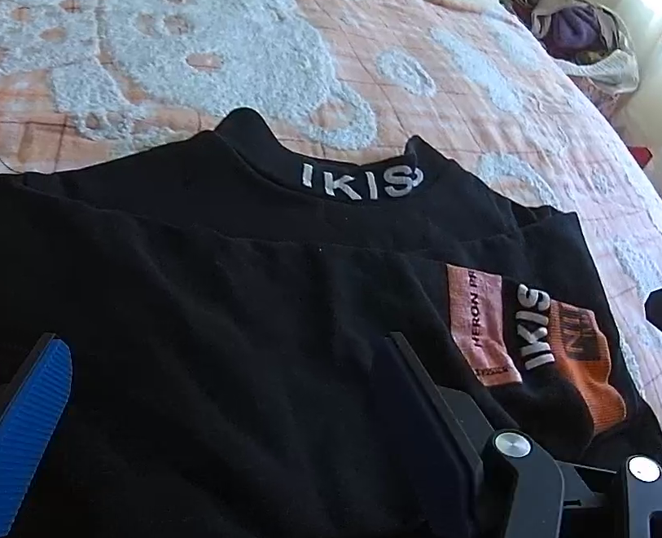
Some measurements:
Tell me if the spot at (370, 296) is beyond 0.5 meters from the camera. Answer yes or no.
No.

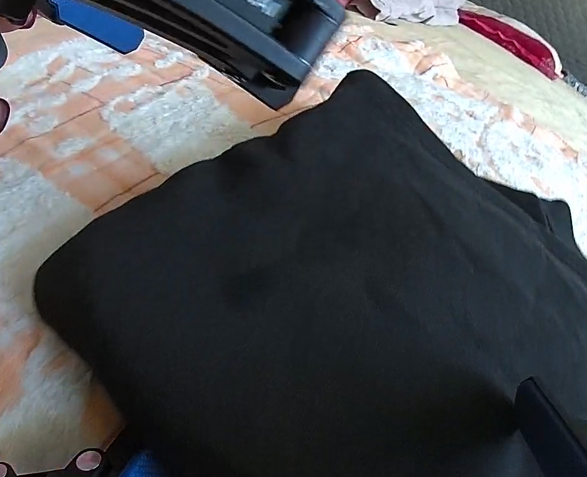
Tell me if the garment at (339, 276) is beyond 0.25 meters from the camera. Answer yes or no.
No.

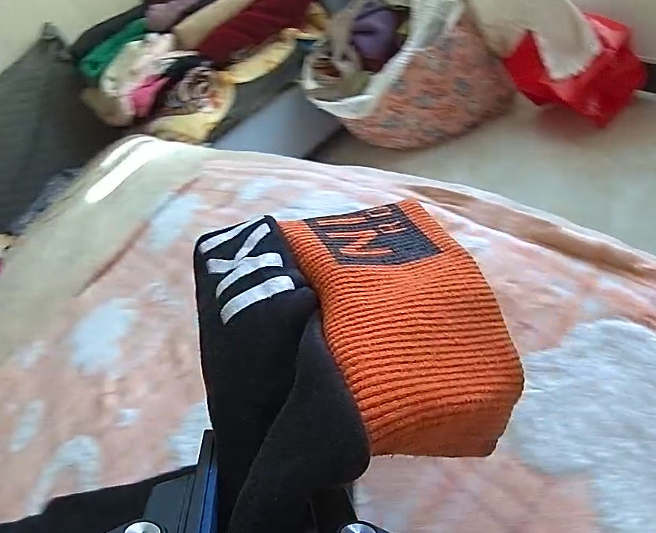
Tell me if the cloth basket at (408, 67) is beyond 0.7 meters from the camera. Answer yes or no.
Yes.

